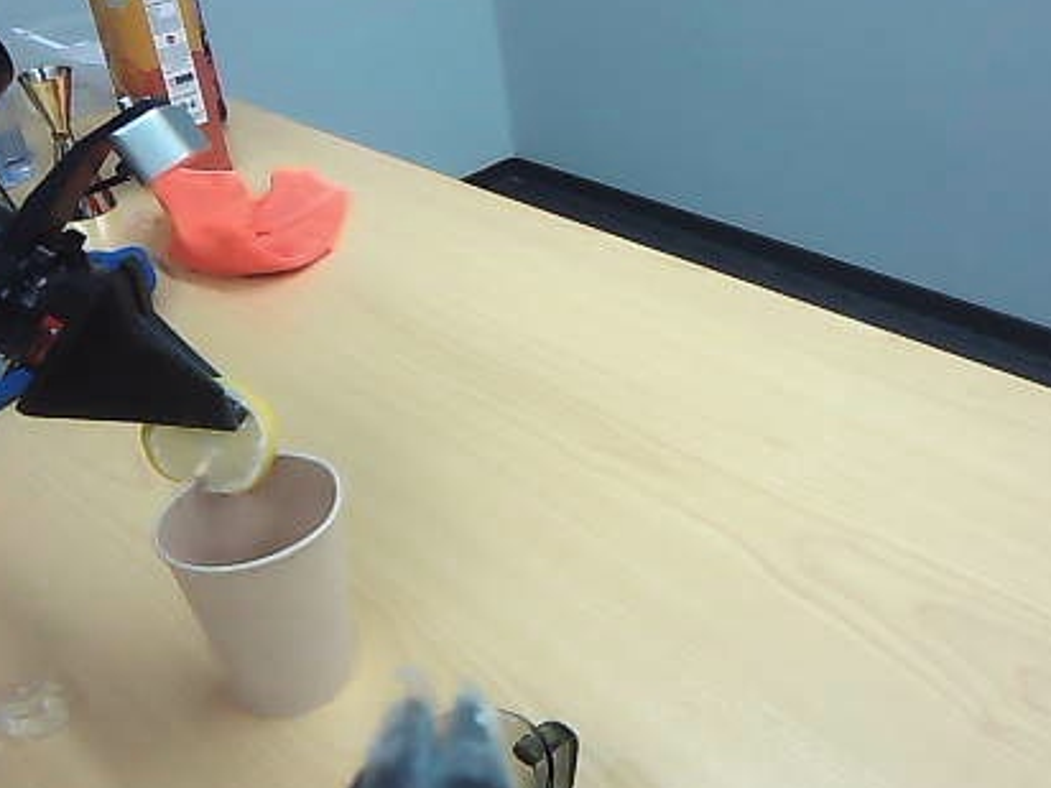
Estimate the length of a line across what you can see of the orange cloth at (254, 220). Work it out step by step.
True size ≈ 13.1 cm
Edge pixels: (168, 219), (342, 223)
Apparent size = √((342 − 168)² + (223 − 219)²) = 174 px
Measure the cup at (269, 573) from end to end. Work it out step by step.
True size ≈ 9.6 cm
Edge pixels: (241, 492), (316, 704)
Apparent size = √((316 − 241)² + (704 − 492)²) = 225 px
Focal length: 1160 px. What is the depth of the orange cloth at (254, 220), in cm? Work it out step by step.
Distance from the camera = focal length × true size / apparent size = 1160 × 13.1 / 174 = 87.3 cm
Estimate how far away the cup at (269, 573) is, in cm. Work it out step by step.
Distance from the camera = focal length × true size / apparent size = 1160 × 9.6 / 225 = 49.5 cm
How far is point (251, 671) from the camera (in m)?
0.487
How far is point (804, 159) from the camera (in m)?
2.235
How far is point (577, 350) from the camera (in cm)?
73.8
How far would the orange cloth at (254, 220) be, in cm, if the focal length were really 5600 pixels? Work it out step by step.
Distance from the camera = focal length × true size / apparent size = 5600 × 13.1 / 174 = 421.6 cm
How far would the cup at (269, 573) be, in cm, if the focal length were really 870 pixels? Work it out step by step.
Distance from the camera = focal length × true size / apparent size = 870 × 9.6 / 225 = 37.1 cm
